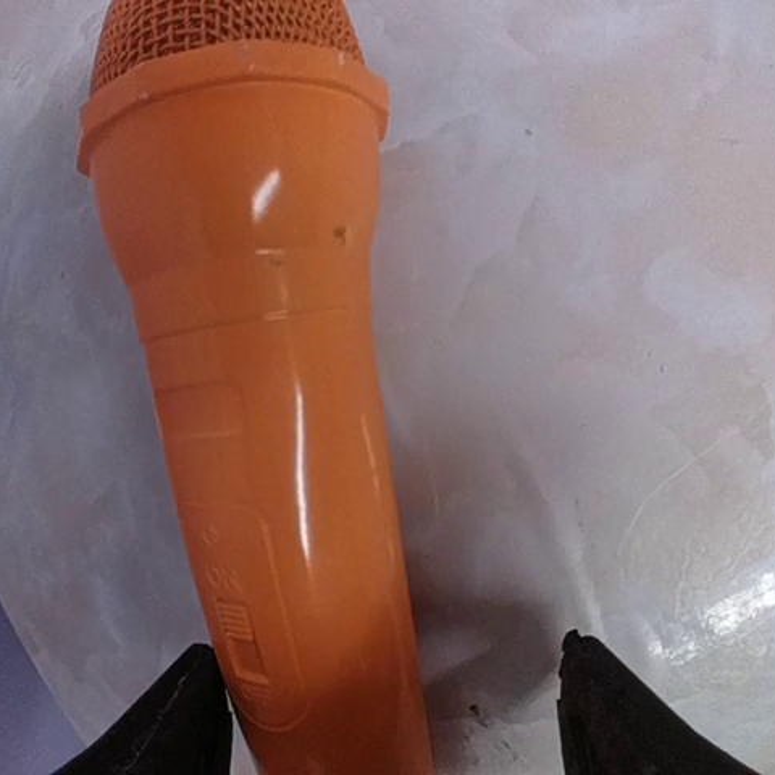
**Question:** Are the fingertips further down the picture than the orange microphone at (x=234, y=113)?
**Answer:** Yes

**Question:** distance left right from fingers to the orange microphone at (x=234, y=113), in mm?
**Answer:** Left 20 mm

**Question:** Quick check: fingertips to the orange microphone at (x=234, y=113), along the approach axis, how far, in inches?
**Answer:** 0.4 in

